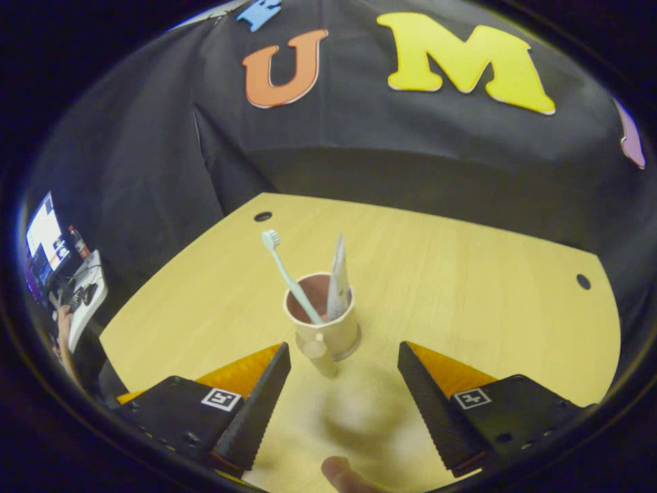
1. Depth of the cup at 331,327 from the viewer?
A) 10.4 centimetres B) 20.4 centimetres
B) 20.4 centimetres
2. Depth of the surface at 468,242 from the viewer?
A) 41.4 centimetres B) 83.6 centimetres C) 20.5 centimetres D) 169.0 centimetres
A) 41.4 centimetres
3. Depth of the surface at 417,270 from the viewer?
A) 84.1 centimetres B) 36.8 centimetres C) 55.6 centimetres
B) 36.8 centimetres
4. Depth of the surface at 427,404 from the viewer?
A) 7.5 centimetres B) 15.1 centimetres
A) 7.5 centimetres
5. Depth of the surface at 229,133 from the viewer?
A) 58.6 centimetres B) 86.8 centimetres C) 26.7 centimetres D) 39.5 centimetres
A) 58.6 centimetres
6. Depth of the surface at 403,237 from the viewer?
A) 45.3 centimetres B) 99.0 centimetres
A) 45.3 centimetres
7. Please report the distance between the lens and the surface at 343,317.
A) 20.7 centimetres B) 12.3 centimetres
A) 20.7 centimetres
